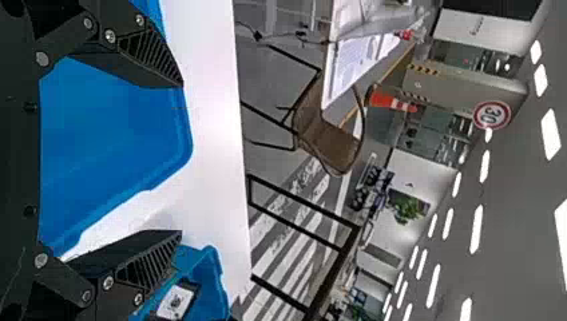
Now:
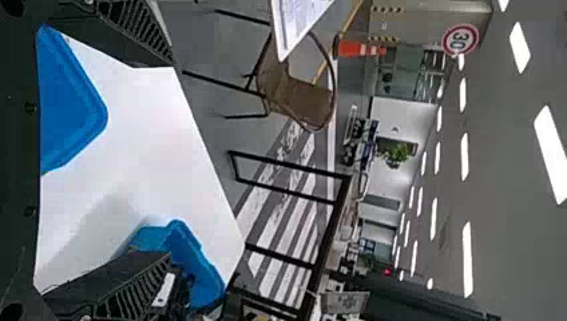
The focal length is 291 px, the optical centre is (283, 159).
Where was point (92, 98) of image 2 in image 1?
[187, 137]
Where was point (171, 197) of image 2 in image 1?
[207, 220]
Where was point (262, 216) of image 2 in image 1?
[263, 243]
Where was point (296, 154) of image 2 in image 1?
[309, 190]
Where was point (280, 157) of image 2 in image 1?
[293, 189]
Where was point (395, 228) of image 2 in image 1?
[390, 285]
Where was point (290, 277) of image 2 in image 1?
[275, 312]
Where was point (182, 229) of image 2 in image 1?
[213, 256]
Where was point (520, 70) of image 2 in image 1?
[548, 156]
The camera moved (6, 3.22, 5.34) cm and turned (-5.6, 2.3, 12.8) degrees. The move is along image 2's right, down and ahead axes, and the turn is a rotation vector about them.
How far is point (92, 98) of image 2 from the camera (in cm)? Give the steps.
Match in image 1: (187, 137)
Lens distortion: small
Corrected for the turn = (187, 137) rotated by (5.6, -2.3, -12.8) degrees = (167, 132)
Parallax in x = 167 - 92 = 75 px
Pixels from centre = 167 - 283 = -116 px
Depth = (focal length × move right - pixels from centre × move ahead) / parallax = (291 × 6 - (-116) × 5.34) / 75 = (1746 - (-619.44)) / 75 = 2365.44 / 75 = 31.5 cm
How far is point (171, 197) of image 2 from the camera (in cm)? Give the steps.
Match in image 1: (207, 220)
Lens distortion: small
Corrected for the turn = (207, 220) rotated by (5.6, -2.3, -12.8) degrees = (208, 208)
Parallax in x = 208 - 171 = 37 px
Pixels from centre = 208 - 283 = -75 px
Depth = (focal length × move right - pixels from centre × move ahead) / parallax = (291 × 6 - (-75) × 5.34) / 37 = (1746 - (-400.5)) / 37 = 2146.5 / 37 = 58.0 cm
